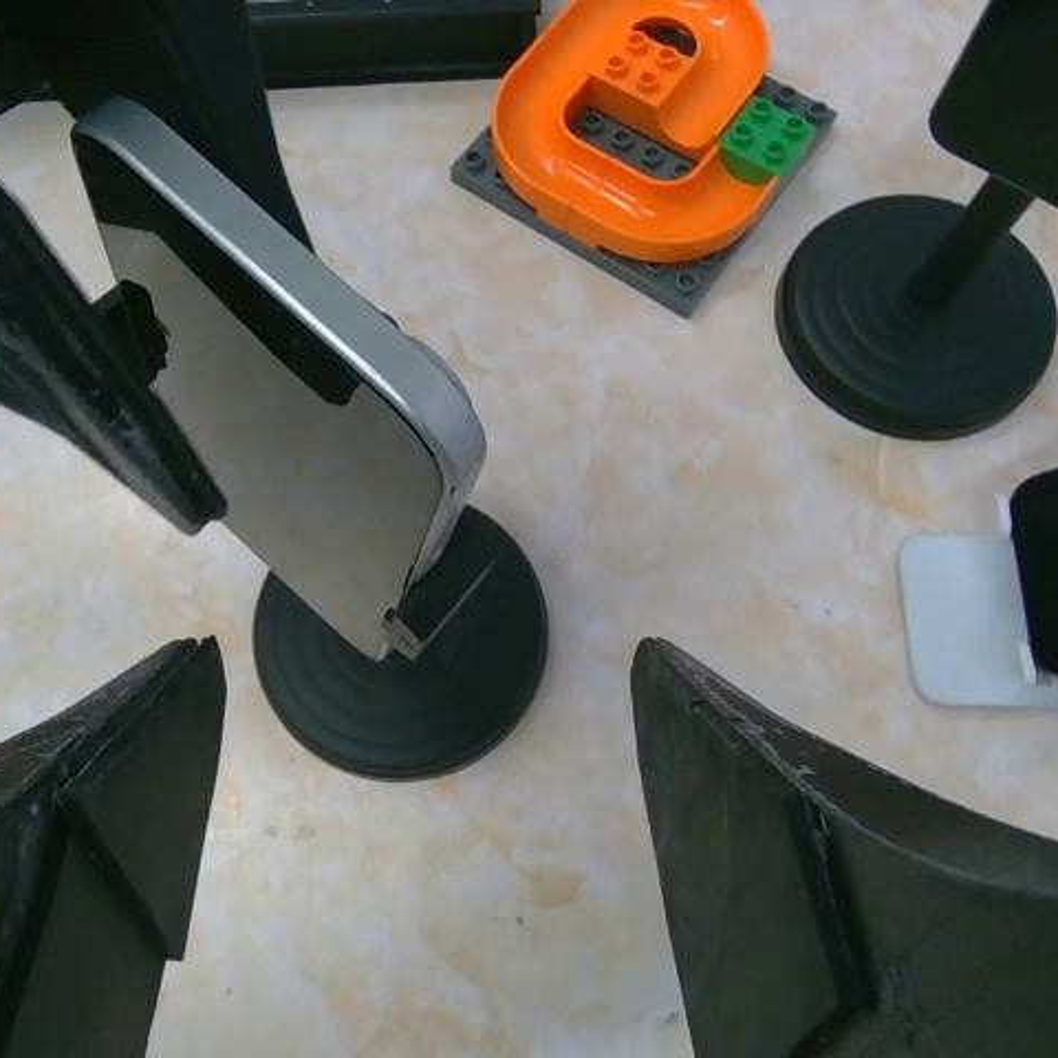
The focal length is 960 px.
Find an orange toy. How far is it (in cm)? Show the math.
Pixel: (605, 67)
Edge pixels: (492, 131), (721, 131)
Size in pixels = 721 − 492 = 229 px
Real size ≈ 10.1 cm
Depth = focal length × real size ÷ size in pixels = 960 × 10.1 ÷ 229 = 42.3 cm
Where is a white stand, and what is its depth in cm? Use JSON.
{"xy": [962, 594], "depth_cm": 36.2}
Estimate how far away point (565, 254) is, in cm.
42.7
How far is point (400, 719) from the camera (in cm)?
35.0
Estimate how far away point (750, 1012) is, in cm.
9.5
